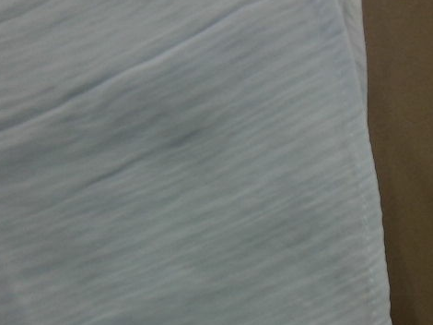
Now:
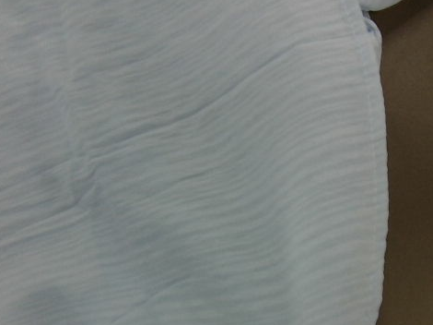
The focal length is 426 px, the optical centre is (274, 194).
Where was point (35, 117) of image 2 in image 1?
out of view
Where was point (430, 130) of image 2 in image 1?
[432, 173]
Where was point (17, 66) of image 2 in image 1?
out of view
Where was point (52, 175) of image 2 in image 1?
out of view
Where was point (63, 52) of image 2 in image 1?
out of view
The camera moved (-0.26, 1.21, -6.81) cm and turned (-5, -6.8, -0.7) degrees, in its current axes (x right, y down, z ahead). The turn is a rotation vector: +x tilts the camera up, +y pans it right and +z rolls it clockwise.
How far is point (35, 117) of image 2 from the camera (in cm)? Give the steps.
Match in image 1: out of view, so can't triangulate
Depth by eye ≈ 24.2 cm
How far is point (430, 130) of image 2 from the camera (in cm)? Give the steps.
Match in image 1: (432, 173)
Lens distortion: small
With the camera's turn undone = (432, 173) rotated by (5, 6.8, 0.7) degrees = (495, 136)
Disparity in x = 495 − 430 = 65 px
Pixels from centre = 495 − 274 = 221 px
Depth = (focal length × move right − pixels from centre × move ahead) ÷ disparity = (426 × (-0.26) − 221 × (-6.81)) ÷ 65 = (-110.76 − (-1505.01)) ÷ 65 = 1394.25 ÷ 65 = 21.4 cm
